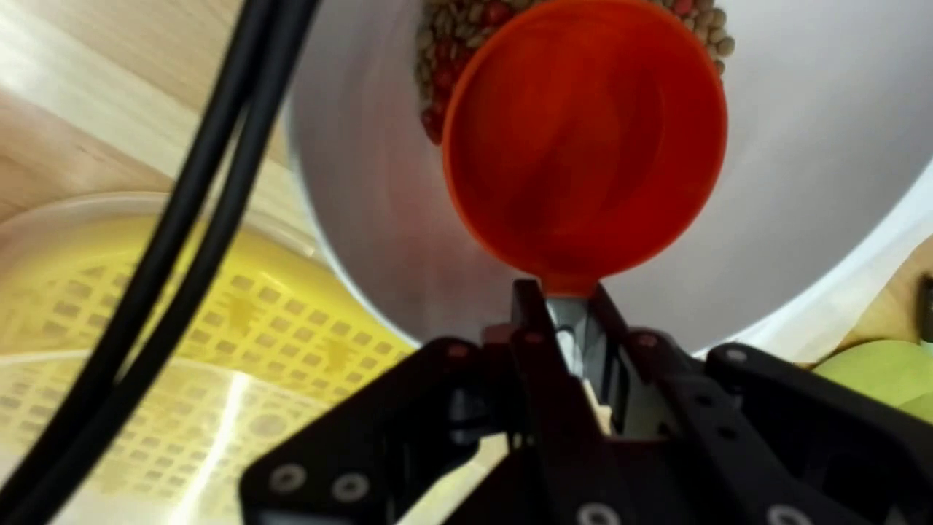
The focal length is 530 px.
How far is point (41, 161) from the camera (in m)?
0.176
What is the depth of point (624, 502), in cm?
7.2
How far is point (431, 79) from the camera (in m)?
0.171
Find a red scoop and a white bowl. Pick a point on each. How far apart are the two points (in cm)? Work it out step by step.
Red scoop: at (583, 146), depth ≈ 18.4 cm
White bowl: at (816, 146), depth ≈ 17.0 cm
Offset across the image ≈ 7.1 cm
Depth offset = 18.4 - 17.0 = 1.4 cm
Total distance = √(offset across the image² + depth offset²) = √(7.1² + 1.4²) = 7.2 cm
